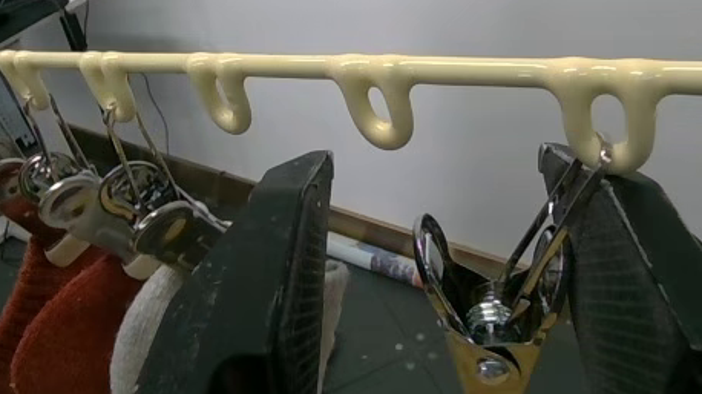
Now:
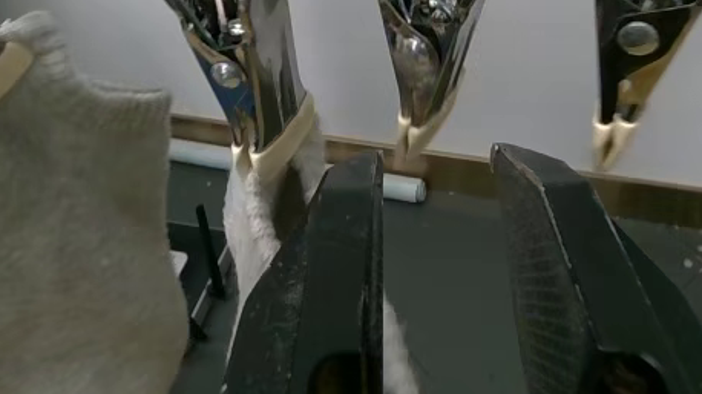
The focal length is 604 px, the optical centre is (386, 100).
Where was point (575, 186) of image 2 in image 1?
on the gripper
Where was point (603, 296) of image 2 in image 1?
on the gripper
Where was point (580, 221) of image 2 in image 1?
on the gripper
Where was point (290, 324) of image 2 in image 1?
on the gripper
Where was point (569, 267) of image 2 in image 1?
on the gripper
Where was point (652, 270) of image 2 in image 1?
on the gripper
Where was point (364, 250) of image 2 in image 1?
on the gripper
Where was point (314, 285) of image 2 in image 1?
on the gripper
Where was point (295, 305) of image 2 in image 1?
on the gripper
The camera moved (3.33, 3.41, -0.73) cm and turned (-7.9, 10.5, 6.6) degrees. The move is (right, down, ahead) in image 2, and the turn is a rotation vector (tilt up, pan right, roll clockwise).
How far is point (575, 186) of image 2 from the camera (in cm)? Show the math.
In image 1: it moves with the camera, so can't triangulate
Estimated depth ≈ 8.0 cm
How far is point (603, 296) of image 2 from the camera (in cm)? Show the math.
In image 1: it moves with the camera, so can't triangulate
Estimated depth ≈ 6.4 cm
